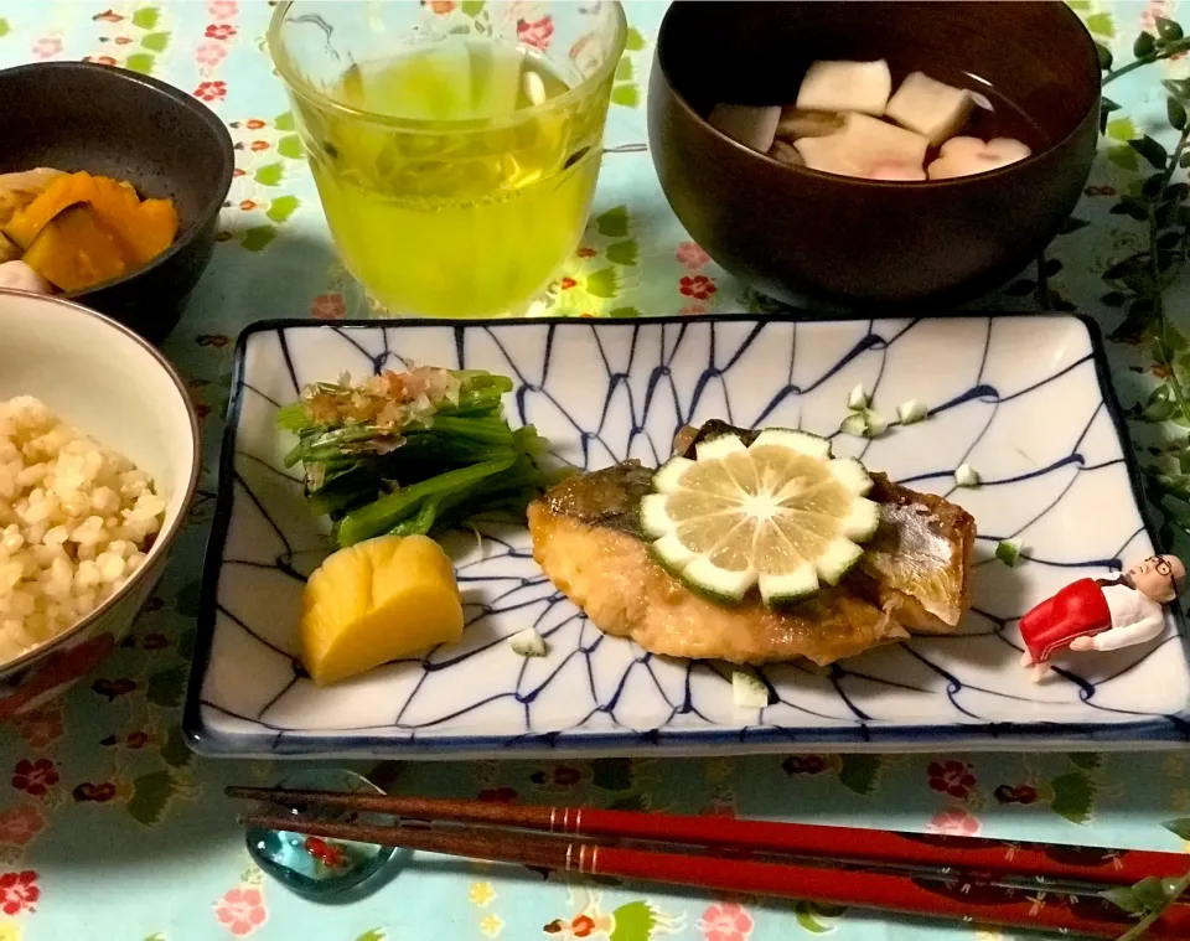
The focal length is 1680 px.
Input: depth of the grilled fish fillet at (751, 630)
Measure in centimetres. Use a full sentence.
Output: The grilled fish fillet at (751, 630) lies at roughly 37.7cm from the camera.
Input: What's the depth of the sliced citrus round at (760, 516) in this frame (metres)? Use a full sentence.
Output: The sliced citrus round at (760, 516) is at a depth of 0.394m.
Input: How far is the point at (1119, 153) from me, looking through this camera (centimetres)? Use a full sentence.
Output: Looking through the camera, the point at (1119, 153) is about 54.3cm away.
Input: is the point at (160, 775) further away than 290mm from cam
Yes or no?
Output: Yes.
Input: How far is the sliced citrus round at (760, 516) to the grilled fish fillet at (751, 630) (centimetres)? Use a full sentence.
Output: distance from the sliced citrus round at (760, 516) to the grilled fish fillet at (751, 630) is roughly 3.1cm
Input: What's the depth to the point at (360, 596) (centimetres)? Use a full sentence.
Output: Seen from the camera, the point at (360, 596) lies at a depth of 37.7cm.
